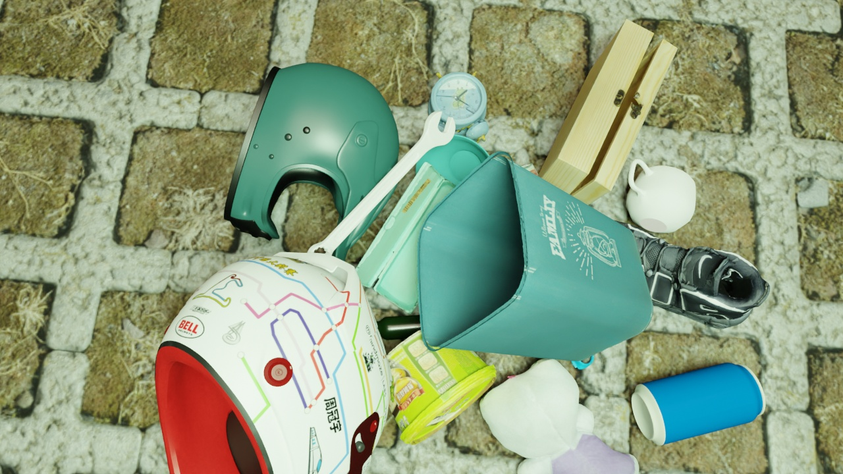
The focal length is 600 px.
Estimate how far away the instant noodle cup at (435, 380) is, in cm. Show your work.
Endpoints: (400, 438), (492, 365)
Real size ≈ 14.9 cm
Apparent size = sqrt((492 - 400)^2 + (438 - 365)^2) = 117 px
Distance from the camera = focal length * real size / apparent size = 600 * 14.9 / 117 = 76.4 cm
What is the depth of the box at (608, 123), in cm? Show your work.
Endpoints: (650, 31), (568, 193)
Real size ≈ 25.0 cm
Apparent size = sqrt((650 - 568)^2 + (193 - 31)^2) = 182 px
Distance from the camera = focal length * real size / apparent size = 600 * 25.0 / 182 = 82.4 cm
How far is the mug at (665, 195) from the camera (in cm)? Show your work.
Endpoints: (660, 165), (660, 232)
Real size ≈ 9.3 cm
Apparent size = 232 - 165 = 67 px
Distance from the camera = focal length * real size / apparent size = 600 * 9.3 / 67 = 83.3 cm
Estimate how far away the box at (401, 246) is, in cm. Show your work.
Endpoints: (451, 184), (380, 295)
Real size ≈ 17.7 cm
Apparent size = sqrt((451 - 380)^2 + (295 - 184)^2) = 132 px
Distance from the camera = focal length * real size / apparent size = 600 * 17.7 / 132 = 80.5 cm
